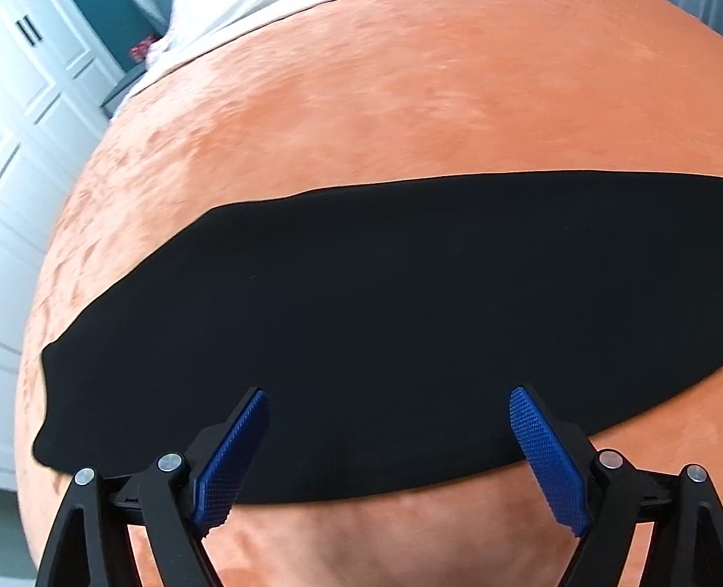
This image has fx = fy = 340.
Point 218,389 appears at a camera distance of 21.2 cm.
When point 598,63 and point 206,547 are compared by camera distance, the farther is point 598,63.
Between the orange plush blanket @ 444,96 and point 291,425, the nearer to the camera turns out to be point 291,425.
